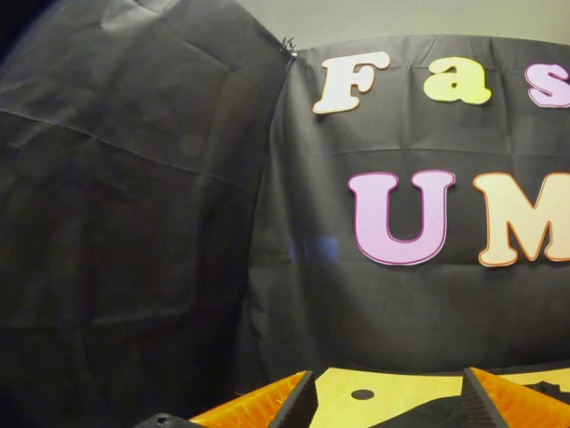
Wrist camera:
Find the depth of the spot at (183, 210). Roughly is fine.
74 cm
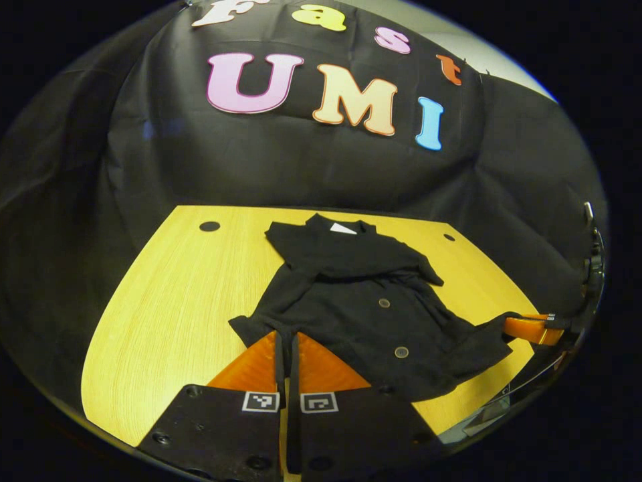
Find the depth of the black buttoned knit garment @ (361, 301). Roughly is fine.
31 cm
